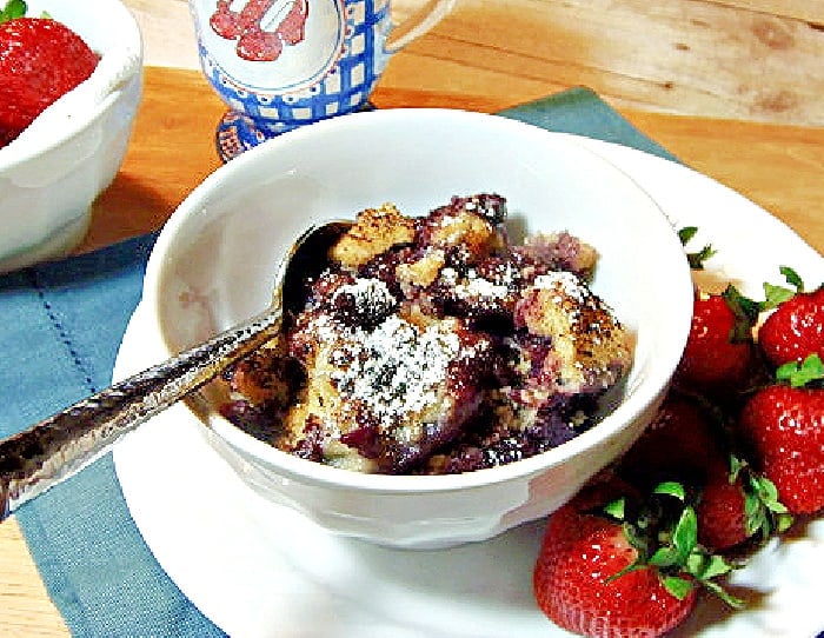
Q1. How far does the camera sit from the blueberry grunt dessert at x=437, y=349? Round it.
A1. 43 centimeters

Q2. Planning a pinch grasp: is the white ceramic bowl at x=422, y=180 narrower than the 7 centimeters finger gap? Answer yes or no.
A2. no

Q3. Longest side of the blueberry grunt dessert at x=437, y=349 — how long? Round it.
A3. 10 centimeters

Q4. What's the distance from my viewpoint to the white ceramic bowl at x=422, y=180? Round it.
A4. 49 centimeters

